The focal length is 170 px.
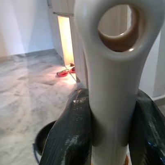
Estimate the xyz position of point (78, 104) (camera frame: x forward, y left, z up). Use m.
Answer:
(0.074, 0.002, -0.010)

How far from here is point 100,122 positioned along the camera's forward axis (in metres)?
0.070

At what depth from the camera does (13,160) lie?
3.374 feet

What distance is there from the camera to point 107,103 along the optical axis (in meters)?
0.065

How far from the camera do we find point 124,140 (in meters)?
0.082

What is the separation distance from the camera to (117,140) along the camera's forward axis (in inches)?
3.05

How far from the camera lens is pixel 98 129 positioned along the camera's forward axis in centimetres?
7.3

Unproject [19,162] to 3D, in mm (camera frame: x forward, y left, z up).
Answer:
(1009, 369, -475)

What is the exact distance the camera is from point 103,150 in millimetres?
80

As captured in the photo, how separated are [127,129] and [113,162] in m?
0.025

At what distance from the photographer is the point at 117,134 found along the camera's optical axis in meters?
0.075

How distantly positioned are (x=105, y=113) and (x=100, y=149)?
0.076ft

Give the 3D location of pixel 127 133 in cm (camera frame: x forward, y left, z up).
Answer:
(8.0, -2.2, -2.5)

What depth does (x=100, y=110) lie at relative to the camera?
6.8 cm
